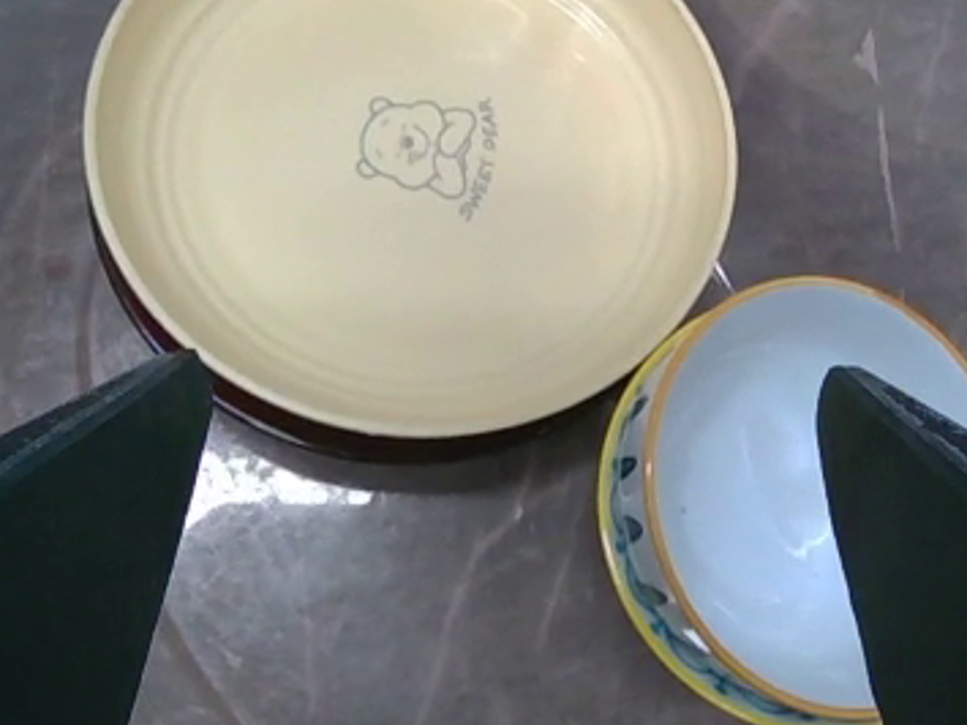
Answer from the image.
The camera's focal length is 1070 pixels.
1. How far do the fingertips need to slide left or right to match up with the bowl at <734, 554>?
0.053 metres to the right.
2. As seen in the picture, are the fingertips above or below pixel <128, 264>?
Below.
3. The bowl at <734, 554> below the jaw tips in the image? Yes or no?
Yes.
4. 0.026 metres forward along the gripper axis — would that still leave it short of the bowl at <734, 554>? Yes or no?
Yes.
